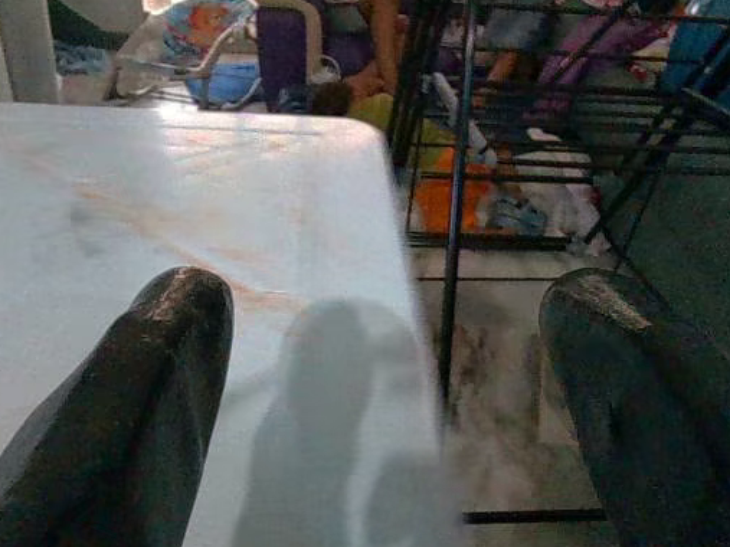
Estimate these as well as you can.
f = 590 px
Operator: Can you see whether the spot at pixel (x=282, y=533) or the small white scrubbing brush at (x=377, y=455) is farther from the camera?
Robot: This image doesn't seem to have a small white scrubbing brush in it.
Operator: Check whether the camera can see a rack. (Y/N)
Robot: Y
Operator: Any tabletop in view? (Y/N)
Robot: Y
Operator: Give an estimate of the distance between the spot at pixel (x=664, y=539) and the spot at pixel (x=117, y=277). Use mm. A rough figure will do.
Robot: Estimated: 157 millimetres.
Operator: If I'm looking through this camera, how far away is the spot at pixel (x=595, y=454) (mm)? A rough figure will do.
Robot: Around 88 millimetres.
